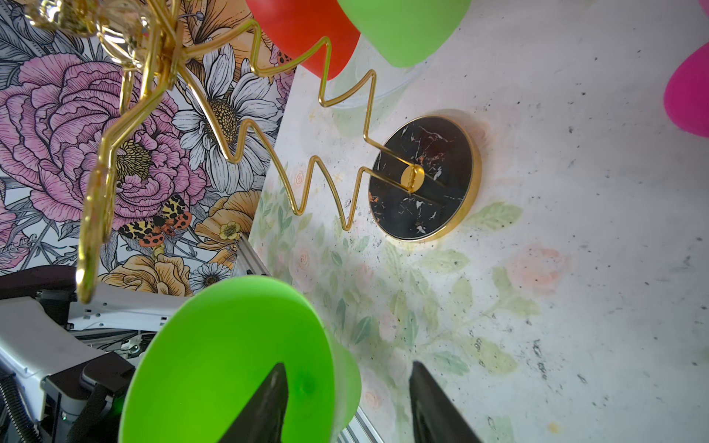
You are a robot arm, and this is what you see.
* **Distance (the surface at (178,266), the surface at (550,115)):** 85.5 centimetres.
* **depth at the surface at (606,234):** 20.7 centimetres.
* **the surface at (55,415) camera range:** 24.8 centimetres.
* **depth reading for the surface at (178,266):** 71.5 centimetres.
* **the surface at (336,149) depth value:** 48.5 centimetres.
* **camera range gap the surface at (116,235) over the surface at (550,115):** 36.2 centimetres.
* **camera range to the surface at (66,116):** 48.7 centimetres.
